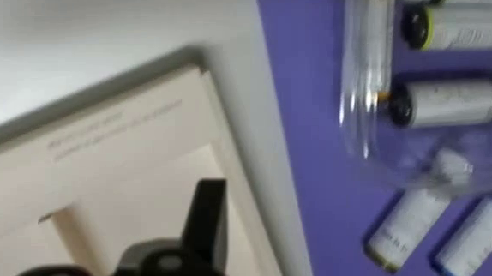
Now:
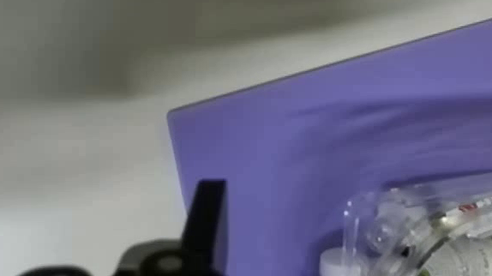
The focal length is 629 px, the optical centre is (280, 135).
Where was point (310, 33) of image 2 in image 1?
out of view
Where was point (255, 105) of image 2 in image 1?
out of view
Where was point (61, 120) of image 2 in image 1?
out of view
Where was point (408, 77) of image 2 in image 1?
out of view
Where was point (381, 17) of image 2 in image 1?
out of view
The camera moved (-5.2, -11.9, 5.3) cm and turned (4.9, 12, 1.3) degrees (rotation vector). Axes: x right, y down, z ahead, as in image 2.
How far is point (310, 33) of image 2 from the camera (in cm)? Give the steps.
Match in image 1: out of view, so can't triangulate
Depth by eye ≈ 25.7 cm
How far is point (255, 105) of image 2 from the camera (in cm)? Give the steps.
Match in image 1: out of view, so can't triangulate
Depth by eye ≈ 25.0 cm
